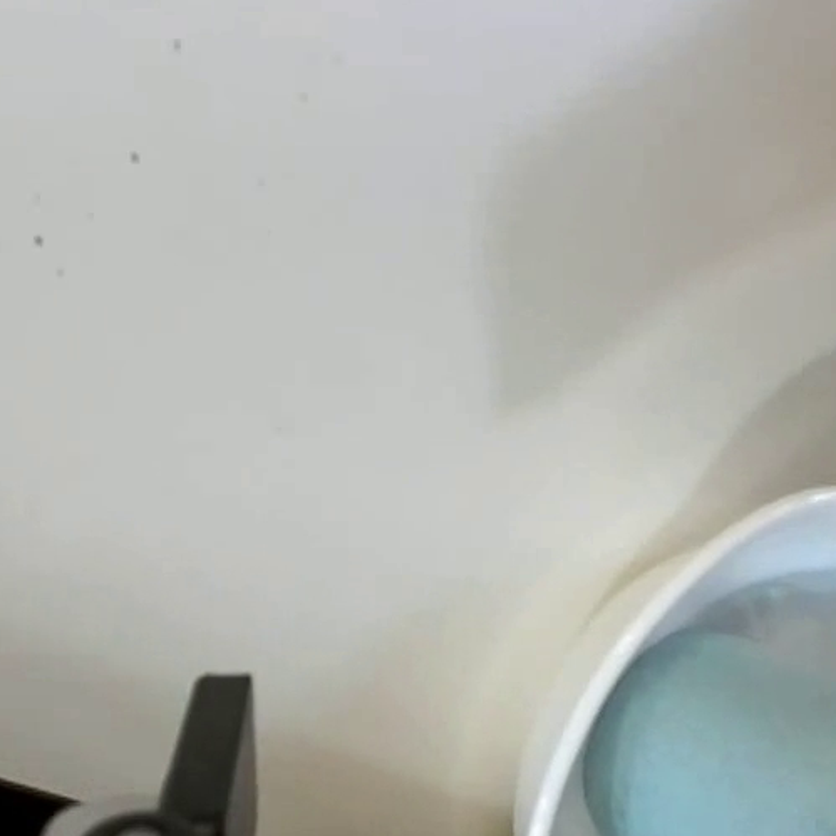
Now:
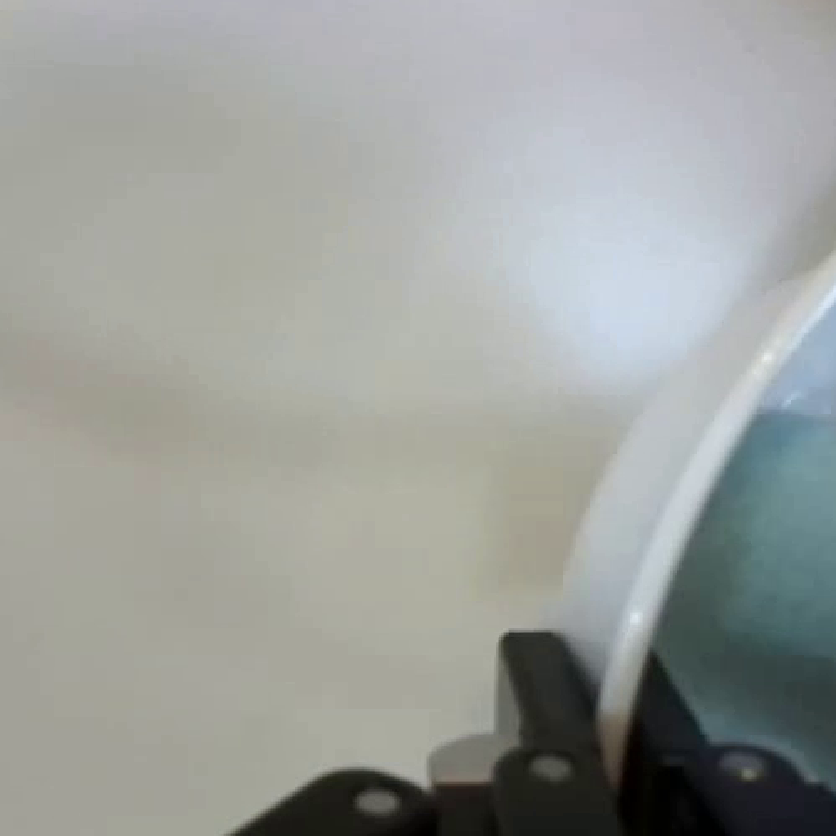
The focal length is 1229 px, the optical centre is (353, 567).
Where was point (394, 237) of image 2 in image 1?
out of view
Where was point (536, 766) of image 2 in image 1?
on the gripper
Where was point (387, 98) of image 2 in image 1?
out of view
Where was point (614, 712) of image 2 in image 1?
on the gripper
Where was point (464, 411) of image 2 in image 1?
out of view
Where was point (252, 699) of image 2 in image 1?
out of view
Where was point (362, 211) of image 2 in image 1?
out of view
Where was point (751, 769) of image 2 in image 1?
on the gripper
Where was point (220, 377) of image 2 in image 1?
out of view
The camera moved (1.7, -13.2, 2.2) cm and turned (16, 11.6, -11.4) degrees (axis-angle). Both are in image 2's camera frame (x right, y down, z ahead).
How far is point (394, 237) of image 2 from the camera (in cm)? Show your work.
In image 1: out of view, so can't triangulate
Depth ≈ 18.5 cm
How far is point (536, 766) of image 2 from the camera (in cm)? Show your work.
In image 1: it moves with the camera, so can't triangulate
Depth ≈ 12.9 cm
